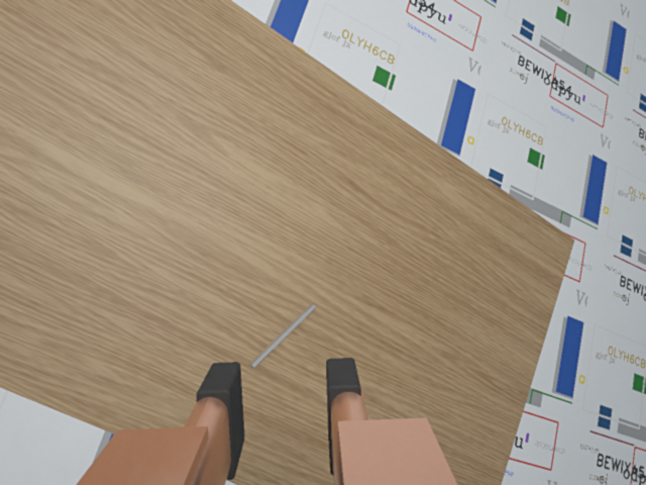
Give me the range from the camera to the surface at <408, 411>.
Options: 59 cm | 37 cm
Answer: 37 cm
Camera distance of the surface at <630, 109>?
Options: 74 cm | 52 cm | 25 cm | 36 cm
Answer: 52 cm
Depth to the surface at <635, 330>, please.
Options: 128 cm | 47 cm | 77 cm
Answer: 47 cm
Guess how far the surface at <218, 347> is from the lens.
Options: 32 cm | 12 cm | 7 cm | 19 cm
Answer: 32 cm
Which is at less depth: the surface at <177, 129> or the surface at <524, 38>?
Options: the surface at <177, 129> | the surface at <524, 38>
Answer: the surface at <177, 129>
How far is the surface at <252, 67> from me, looking through this camera?
Options: 36 cm | 66 cm
Answer: 36 cm
Calculate the distance from the surface at <630, 109> to the surface at <252, 67>.
Options: 44 cm | 92 cm
Answer: 44 cm
